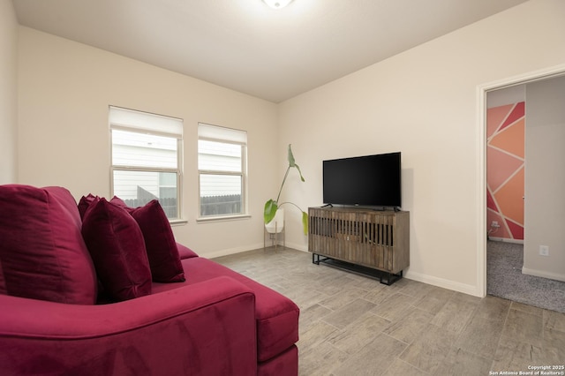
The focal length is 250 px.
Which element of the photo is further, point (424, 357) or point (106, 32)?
point (106, 32)

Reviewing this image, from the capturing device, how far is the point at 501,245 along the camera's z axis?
4.55 metres

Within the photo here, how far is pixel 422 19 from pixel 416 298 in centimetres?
270

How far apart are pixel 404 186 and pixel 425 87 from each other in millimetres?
1144

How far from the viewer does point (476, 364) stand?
1495 mm

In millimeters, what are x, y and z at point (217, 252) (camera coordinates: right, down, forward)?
(-1021, 1021, 3898)

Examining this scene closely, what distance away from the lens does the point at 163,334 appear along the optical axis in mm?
758

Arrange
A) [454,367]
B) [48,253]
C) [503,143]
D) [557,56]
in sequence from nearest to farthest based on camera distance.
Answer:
[48,253], [454,367], [557,56], [503,143]

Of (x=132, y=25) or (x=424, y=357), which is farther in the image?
(x=132, y=25)

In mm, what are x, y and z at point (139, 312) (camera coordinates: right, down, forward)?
(-443, 383, 765)

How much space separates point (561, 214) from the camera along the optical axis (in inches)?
110

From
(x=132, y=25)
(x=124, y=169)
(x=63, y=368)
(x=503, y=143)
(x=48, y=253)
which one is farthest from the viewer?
(x=503, y=143)

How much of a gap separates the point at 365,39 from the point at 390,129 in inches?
42.3

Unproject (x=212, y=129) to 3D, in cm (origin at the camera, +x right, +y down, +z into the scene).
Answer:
(-111, -93, 393)

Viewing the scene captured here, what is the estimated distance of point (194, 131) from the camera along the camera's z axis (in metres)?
3.68

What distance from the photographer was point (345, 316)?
207cm

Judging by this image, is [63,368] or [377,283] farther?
[377,283]

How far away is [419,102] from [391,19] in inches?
37.5

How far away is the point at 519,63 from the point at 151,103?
4020 millimetres

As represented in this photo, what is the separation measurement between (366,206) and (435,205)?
78 cm

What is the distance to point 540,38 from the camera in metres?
2.13

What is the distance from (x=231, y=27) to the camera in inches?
98.9

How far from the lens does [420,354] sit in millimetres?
1592
